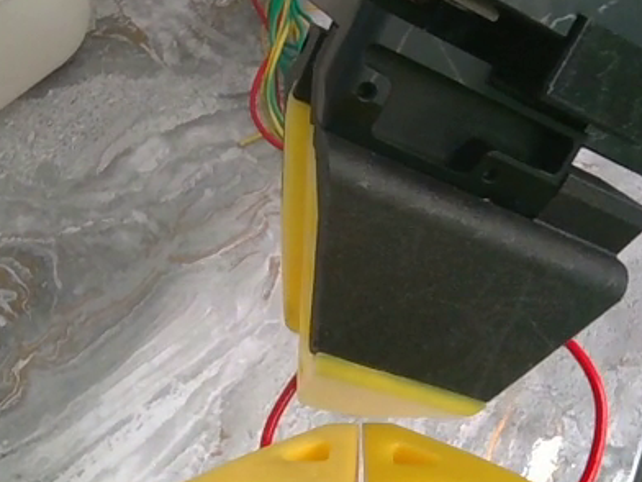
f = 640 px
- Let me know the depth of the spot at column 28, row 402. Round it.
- Its depth is about 0.27 metres.
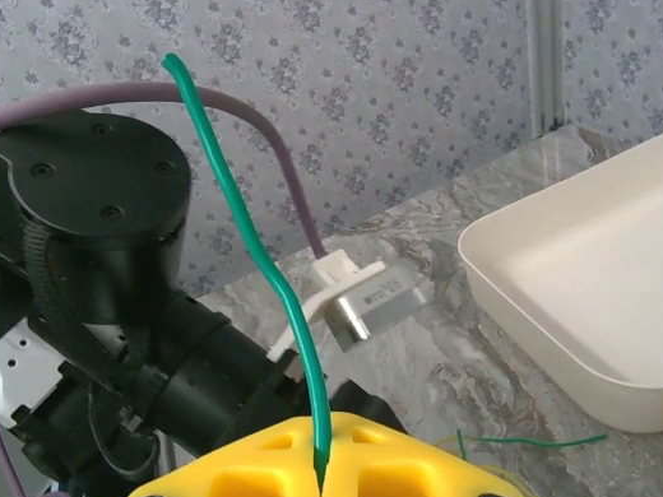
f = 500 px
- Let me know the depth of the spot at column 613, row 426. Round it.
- Its depth is about 0.39 metres.
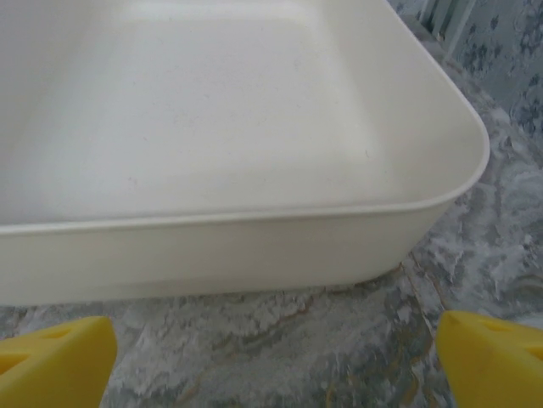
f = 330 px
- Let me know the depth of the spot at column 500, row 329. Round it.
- Its depth is about 0.08 metres.
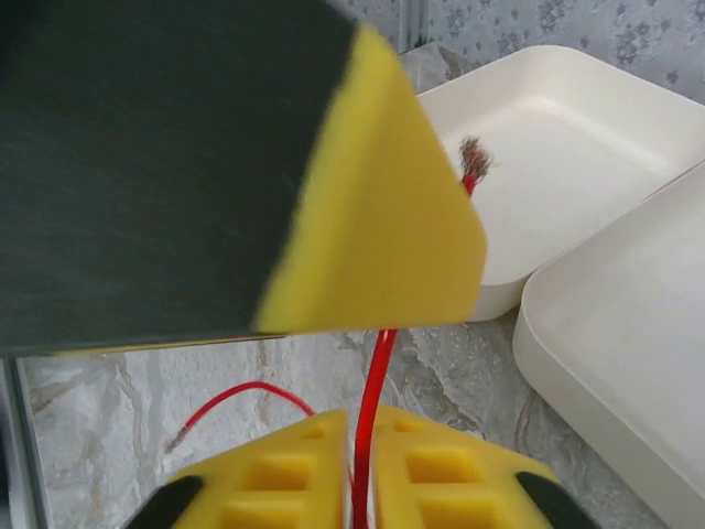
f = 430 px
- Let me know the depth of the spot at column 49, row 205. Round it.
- Its depth is about 0.04 metres.
